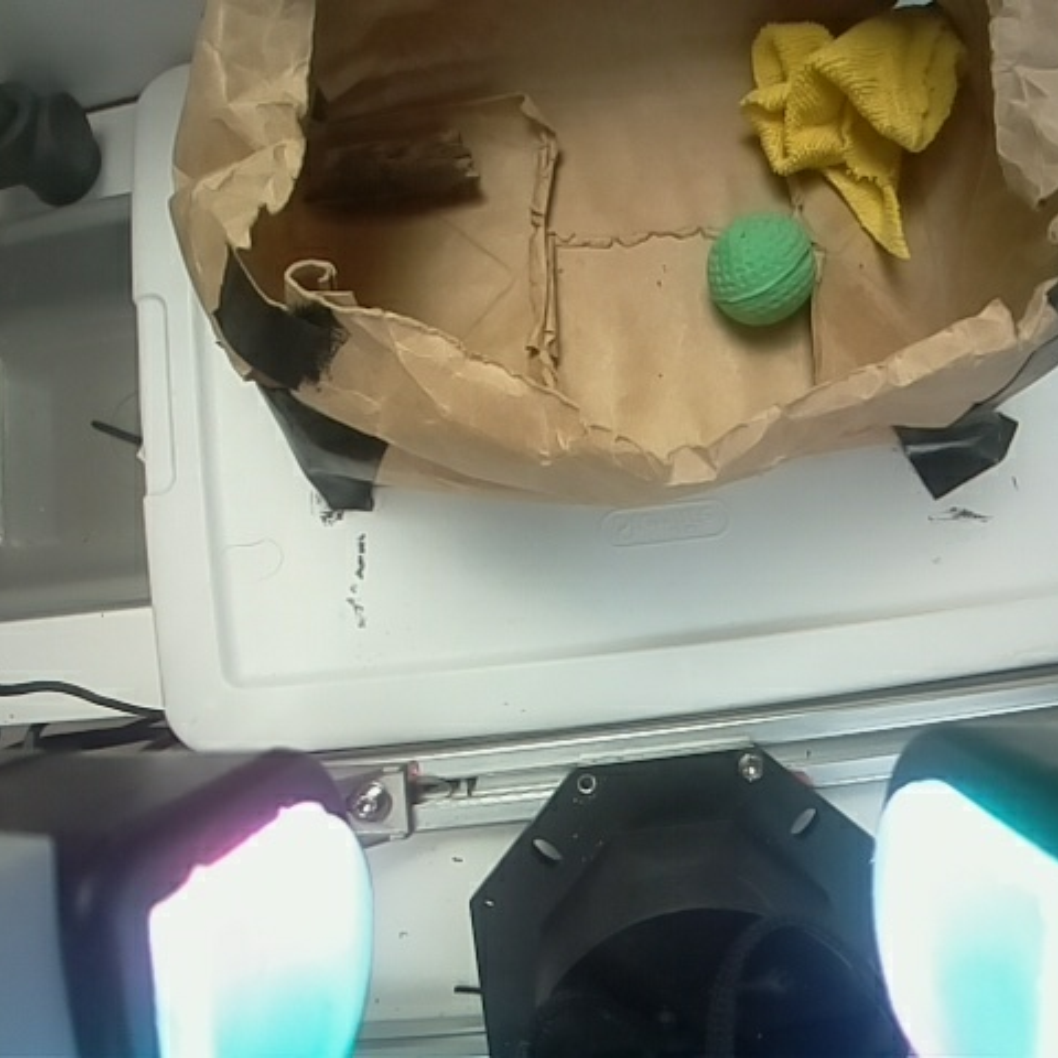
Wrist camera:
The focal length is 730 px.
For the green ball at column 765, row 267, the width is 3.9 centimeters.
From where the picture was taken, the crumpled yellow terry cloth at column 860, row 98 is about 25.1 centimeters away.
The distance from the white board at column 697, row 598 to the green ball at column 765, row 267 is 12.4 centimeters.
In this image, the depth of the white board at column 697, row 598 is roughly 28.4 centimeters.
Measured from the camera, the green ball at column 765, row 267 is 25.4 centimeters away.
